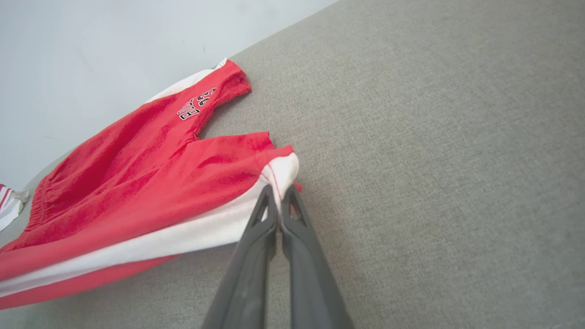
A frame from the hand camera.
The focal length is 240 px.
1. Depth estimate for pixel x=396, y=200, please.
Roughly 15.3 cm from the viewpoint.
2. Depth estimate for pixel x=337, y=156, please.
Roughly 18.8 cm from the viewpoint.
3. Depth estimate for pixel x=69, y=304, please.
Roughly 20.5 cm from the viewpoint.
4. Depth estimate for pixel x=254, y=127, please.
Roughly 24.6 cm from the viewpoint.
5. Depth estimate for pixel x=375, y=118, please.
Roughly 19.7 cm from the viewpoint.
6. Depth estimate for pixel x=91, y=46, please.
Roughly 55.6 cm from the viewpoint.
